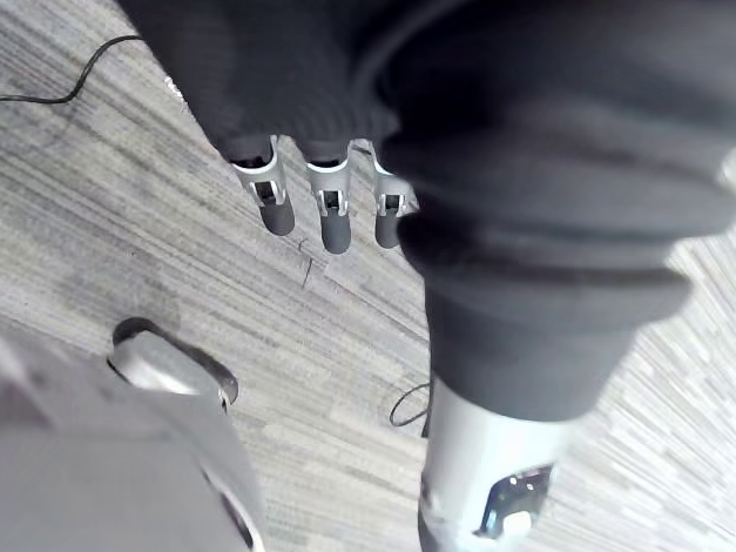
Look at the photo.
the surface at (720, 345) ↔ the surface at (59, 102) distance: 65.3 inches.
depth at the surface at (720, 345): 41.9 inches.
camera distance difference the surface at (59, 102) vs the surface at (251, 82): 14.7 inches.
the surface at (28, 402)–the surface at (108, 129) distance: 15.7 inches.
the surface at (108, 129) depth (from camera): 18.3 inches.
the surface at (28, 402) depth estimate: 7.6 inches.
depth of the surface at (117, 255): 19.0 inches.
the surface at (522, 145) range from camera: 2.0 inches.
